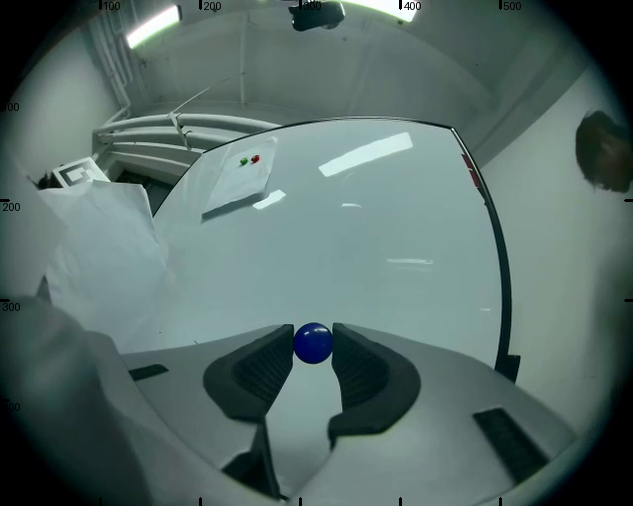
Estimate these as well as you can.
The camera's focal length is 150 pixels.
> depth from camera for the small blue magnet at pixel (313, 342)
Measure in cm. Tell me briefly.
That's 9.7 centimeters.
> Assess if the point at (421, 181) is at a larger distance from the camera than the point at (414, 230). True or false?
true
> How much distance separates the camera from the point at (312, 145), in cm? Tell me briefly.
35.7 centimeters or so.
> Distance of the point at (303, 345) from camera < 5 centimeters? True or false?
false
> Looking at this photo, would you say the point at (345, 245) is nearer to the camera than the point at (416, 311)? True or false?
false
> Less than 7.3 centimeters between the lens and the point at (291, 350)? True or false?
false
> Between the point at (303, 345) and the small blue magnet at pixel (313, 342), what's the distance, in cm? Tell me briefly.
That's roughly 0.8 centimeters.
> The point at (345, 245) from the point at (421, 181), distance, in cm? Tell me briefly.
~19.2 centimeters
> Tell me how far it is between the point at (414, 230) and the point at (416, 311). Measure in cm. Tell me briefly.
Just about 11.1 centimeters.
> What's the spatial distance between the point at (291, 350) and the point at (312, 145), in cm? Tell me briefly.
~44.0 centimeters
